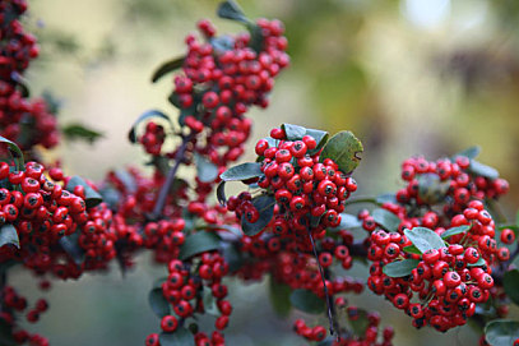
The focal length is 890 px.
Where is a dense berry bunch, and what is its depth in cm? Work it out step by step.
Location: (439, 270)
Opposite edges: (375, 293), (496, 245)
Apparent size = sqrt((496 - 375)**2 + (293 - 245)**2) = 130 px
Real size ~ 4.5 cm
Depth = focal length * real size / apparent size = 890 * 4.5 / 130 = 30.8 cm
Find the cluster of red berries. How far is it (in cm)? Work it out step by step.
Location: (225, 87)
Opposite edges: (157, 153), (265, 21)
Apparent size = sqrt((265 - 157)**2 + (153 - 21)**2) = 171 px
Real size ~ 7.2 cm
Depth = focal length * real size / apparent size = 890 * 7.2 / 171 = 37.5 cm
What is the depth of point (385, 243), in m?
0.32
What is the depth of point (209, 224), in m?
0.36
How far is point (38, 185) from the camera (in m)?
0.31
